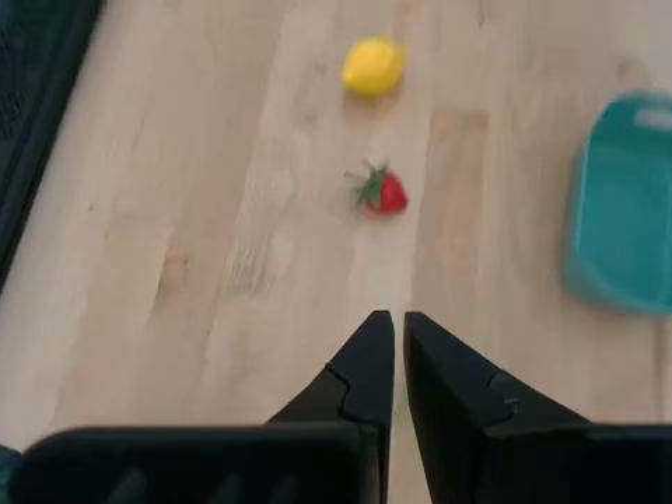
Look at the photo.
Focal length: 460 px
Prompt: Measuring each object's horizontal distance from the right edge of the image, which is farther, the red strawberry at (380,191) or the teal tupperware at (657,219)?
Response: The red strawberry

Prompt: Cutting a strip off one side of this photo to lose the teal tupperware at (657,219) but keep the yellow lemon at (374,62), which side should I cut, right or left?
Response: Right

